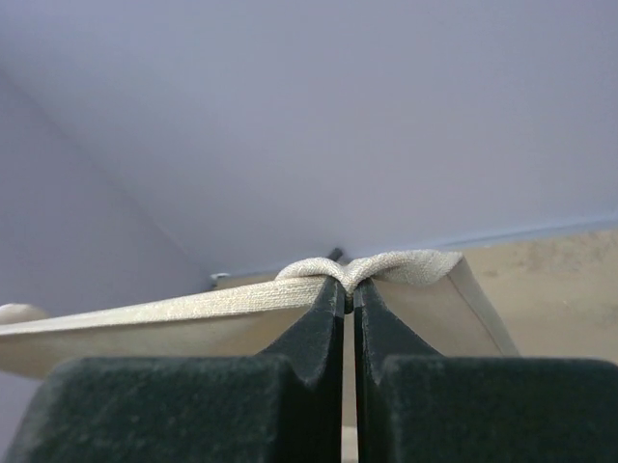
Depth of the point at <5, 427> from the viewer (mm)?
745
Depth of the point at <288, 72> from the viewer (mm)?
690
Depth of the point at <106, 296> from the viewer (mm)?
934
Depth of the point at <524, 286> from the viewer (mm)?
686
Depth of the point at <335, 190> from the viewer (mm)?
841
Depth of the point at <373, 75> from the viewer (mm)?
649
